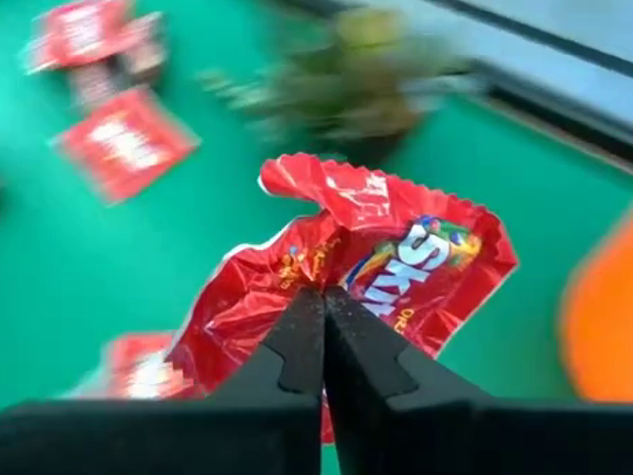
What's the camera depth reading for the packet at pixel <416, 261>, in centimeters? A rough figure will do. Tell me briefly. Somewhere near 12 centimetres.
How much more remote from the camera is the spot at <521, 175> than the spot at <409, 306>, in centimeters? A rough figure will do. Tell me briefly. 22 centimetres, approximately.
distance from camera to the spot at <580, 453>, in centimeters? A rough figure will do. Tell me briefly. Depth: 4 centimetres.
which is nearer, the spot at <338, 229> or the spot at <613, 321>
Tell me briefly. Closer: the spot at <338, 229>
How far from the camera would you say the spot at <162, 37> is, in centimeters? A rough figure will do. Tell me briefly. That's 41 centimetres.
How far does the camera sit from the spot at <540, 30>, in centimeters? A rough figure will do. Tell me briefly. The spot at <540, 30> sits about 41 centimetres away.
